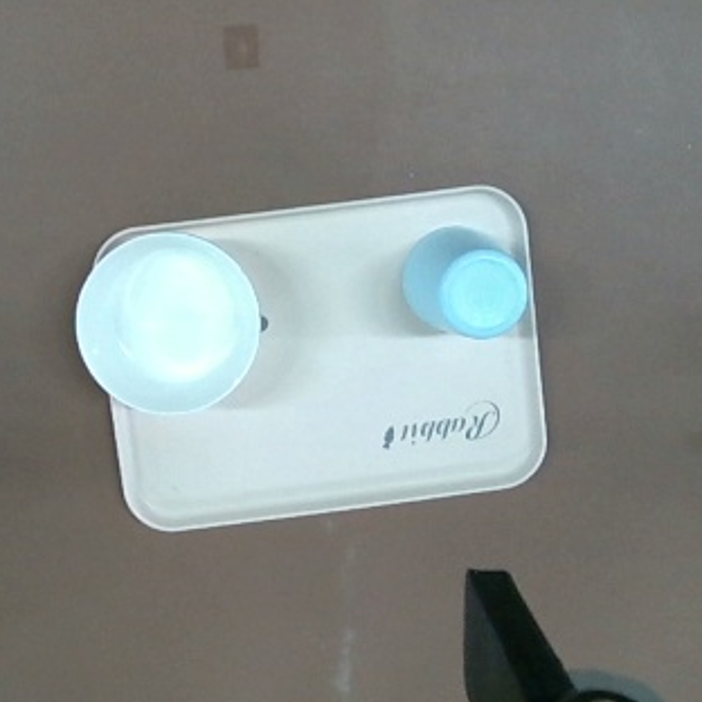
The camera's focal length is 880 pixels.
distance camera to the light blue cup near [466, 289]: 52.3 cm
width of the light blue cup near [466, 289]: 6.2 cm
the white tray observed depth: 62.7 cm
